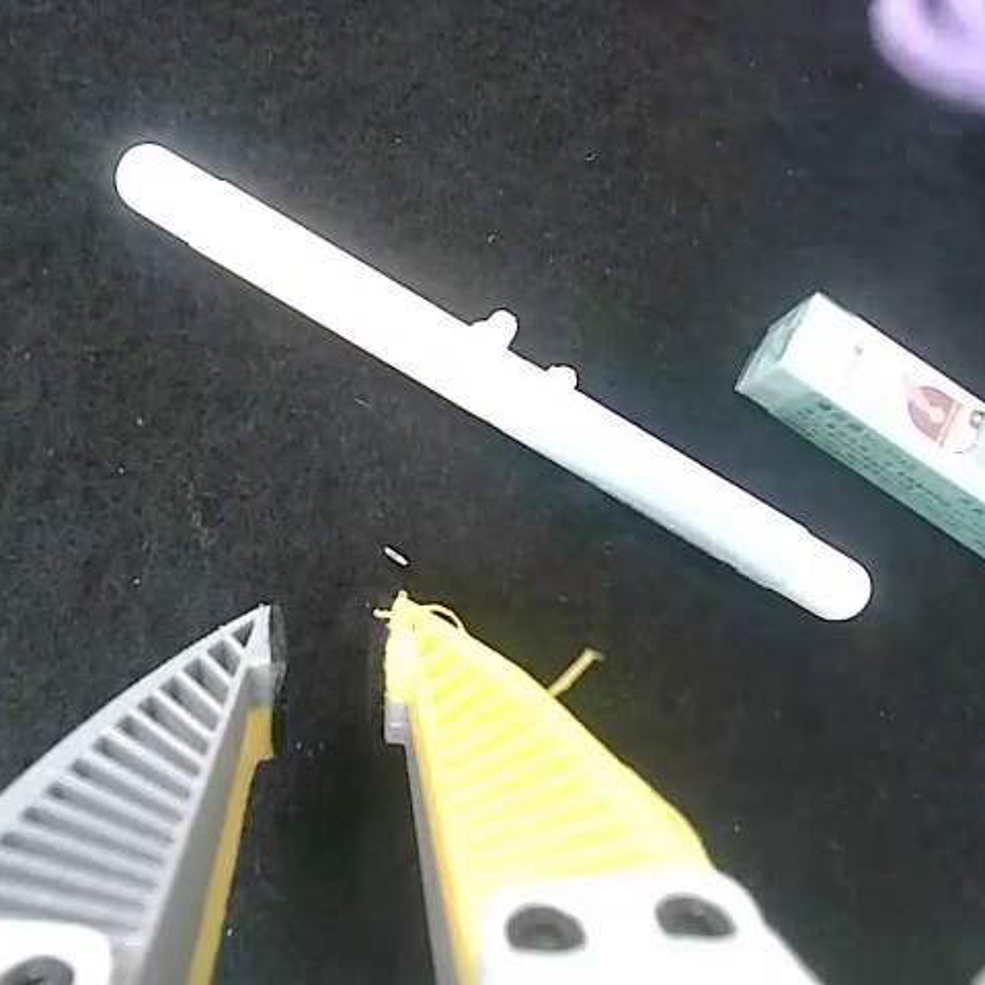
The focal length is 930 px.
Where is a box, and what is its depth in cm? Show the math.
Location: (825, 370)
Opposite edges: (882, 489), (955, 382)
Size in pixels = sqrt((955 - 882)^2 + (489 - 382)^2) = 130 px
True size ≈ 2.1 cm
Distance from the camera = focal length * true size / size in pixels = 930 * 2.1 / 130 = 15.0 cm
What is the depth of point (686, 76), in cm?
18.1
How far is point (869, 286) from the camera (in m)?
0.177
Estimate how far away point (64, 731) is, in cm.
13.8
